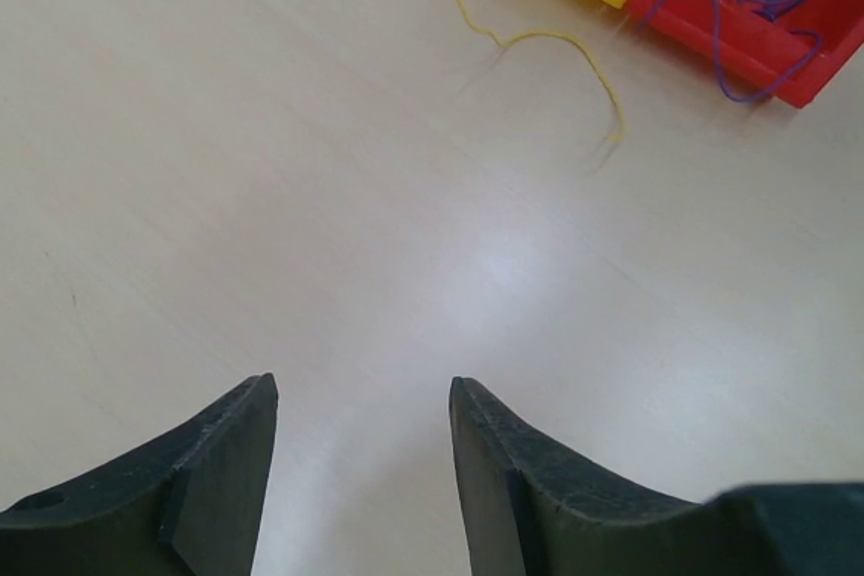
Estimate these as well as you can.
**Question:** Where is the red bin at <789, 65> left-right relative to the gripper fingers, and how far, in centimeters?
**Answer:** right: 23.6

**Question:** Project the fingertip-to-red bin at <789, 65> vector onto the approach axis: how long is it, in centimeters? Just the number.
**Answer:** 24.0

